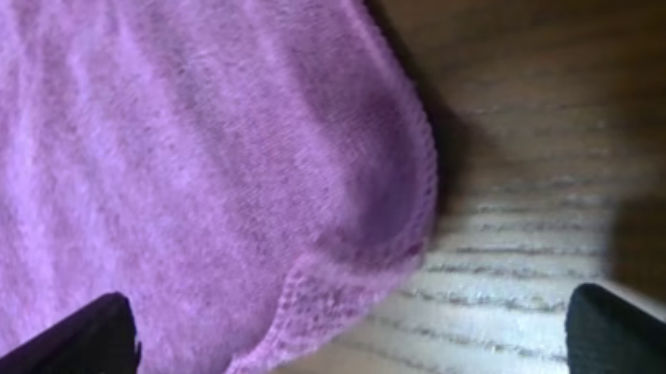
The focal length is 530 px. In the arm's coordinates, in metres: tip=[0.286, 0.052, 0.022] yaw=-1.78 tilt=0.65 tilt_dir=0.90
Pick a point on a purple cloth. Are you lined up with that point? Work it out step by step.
Purple cloth: at (102, 33)
Going straight down, the gripper lands at: (432, 262)
Error right in the picture ≈ -0.125 m
Error up in the picture ≈ 0.055 m
Picture right, in the arm's axes = (cos(yaw), sin(yaw)) = (cos(-1.78), sin(-1.78)) = (-0.208, -0.978)
Picture up, in the arm's axes = (-sin(yaw), cos(yaw)) = (0.978, -0.208)
Move = error right × picture right + error up × picture up = -0.125 × (-0.208, -0.978) + 0.055 × (0.978, -0.208) = (0.080, 0.111) m
Target = tip + move = (0.286, 0.052) + (0.080, 0.111) = (0.366, 0.163) m
Distance to move = √(0.080² + 0.111²) = 0.137 m
Lined up (within 0.02 m)? 0.137 ≥ 0.02, so no
